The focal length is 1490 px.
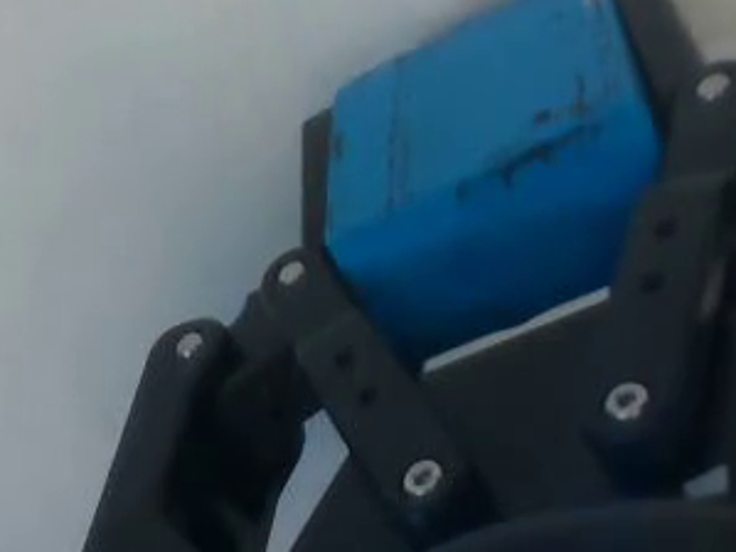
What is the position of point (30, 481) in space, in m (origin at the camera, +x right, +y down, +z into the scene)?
(-0.084, 0.051, 0.367)

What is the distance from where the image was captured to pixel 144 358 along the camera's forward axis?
338 mm

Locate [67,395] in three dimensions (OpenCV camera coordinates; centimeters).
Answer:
(-7.1, 2.8, 34.8)

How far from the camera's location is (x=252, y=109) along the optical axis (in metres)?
0.29

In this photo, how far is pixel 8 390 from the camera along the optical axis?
1.145ft

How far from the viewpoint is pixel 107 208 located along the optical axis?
0.31 meters

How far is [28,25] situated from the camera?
290 mm

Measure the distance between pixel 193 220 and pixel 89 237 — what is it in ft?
0.08

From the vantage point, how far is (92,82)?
0.970ft

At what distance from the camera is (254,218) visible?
1.019ft

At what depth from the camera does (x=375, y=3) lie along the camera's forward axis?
27.8cm

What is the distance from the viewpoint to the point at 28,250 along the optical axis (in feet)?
1.06

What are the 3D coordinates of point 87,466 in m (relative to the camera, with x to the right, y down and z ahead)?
(-0.069, 0.047, 0.361)
